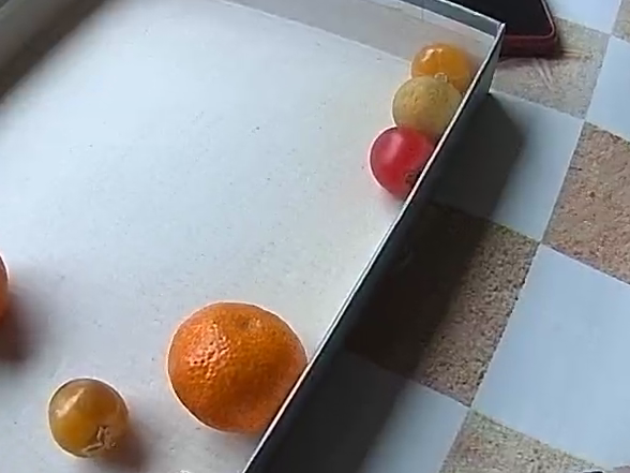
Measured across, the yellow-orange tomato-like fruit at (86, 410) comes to 2 centimetres.
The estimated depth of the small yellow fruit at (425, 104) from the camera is 22 centimetres.
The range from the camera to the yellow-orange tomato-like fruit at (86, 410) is 18 centimetres.
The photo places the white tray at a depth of 25 centimetres.
